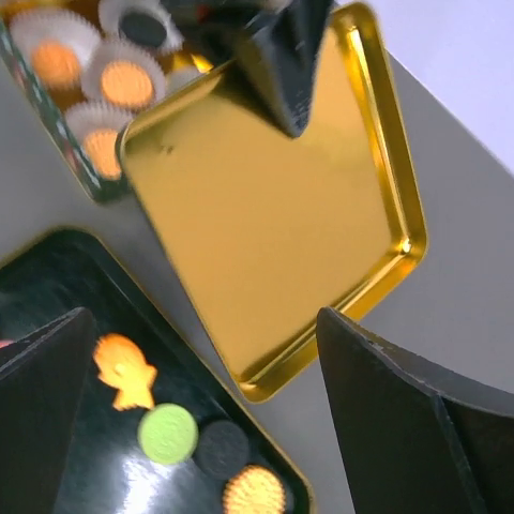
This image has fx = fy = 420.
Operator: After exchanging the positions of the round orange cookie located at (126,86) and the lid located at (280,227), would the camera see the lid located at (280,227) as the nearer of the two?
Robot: no
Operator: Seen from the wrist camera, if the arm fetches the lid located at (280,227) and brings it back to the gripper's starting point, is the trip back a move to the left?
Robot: yes
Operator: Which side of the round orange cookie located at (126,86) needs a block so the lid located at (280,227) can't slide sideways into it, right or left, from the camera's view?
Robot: right
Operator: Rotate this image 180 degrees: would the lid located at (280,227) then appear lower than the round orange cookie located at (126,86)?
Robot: no
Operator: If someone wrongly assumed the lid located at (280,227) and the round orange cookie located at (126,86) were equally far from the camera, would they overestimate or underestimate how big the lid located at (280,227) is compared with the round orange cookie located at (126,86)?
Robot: overestimate
